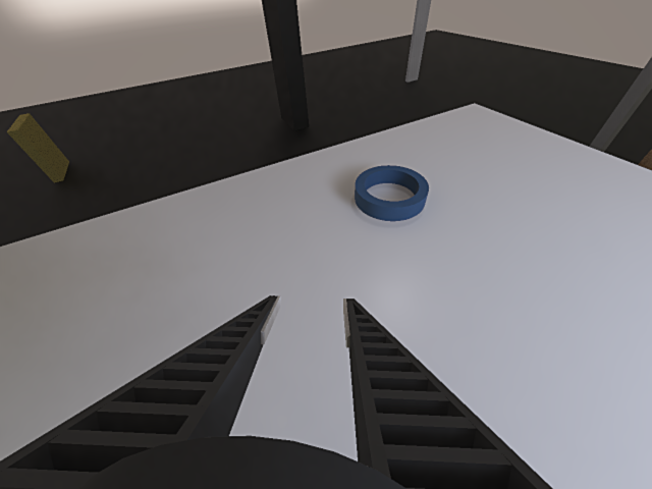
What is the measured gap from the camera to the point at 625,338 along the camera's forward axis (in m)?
0.242

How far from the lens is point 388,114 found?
2526 mm

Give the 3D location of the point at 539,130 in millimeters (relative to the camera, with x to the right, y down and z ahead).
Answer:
(408, -217, 514)

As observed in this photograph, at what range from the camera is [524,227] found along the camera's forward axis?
34.2 cm

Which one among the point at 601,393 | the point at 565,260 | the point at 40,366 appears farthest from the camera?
the point at 565,260

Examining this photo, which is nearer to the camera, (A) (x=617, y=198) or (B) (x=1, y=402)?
(B) (x=1, y=402)

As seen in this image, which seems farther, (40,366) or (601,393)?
(40,366)

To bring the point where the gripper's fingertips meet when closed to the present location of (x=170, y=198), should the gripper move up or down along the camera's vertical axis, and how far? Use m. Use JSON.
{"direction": "up", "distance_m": 0.107}

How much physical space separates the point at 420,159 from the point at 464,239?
195mm

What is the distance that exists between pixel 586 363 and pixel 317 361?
0.231 metres

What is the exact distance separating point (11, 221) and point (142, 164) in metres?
0.842

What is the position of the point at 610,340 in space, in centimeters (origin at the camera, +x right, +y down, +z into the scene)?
(25.6, 8.7, 24.1)

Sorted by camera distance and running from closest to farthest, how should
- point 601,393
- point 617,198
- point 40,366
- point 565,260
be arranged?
point 601,393 → point 40,366 → point 565,260 → point 617,198

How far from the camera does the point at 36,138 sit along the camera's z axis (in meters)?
1.895

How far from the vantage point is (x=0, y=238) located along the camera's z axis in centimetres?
160.3

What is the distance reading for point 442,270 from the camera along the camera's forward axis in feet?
0.996

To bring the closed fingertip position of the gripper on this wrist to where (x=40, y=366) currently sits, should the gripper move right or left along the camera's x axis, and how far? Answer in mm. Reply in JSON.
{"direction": "left", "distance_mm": 261}

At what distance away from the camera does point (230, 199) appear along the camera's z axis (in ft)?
1.369

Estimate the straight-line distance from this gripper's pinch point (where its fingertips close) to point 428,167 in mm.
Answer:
380

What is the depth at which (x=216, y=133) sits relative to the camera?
2439mm

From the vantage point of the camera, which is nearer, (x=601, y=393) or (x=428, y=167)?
(x=601, y=393)

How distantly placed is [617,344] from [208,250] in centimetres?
43.2

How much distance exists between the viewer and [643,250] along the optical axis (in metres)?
0.308

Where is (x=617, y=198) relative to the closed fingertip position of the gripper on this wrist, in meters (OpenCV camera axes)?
(0.411, -0.097, 0.217)

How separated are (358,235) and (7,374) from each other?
37.6 cm

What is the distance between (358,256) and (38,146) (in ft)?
8.758

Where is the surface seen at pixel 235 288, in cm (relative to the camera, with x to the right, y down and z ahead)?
(-10.1, 5.0, 30.2)
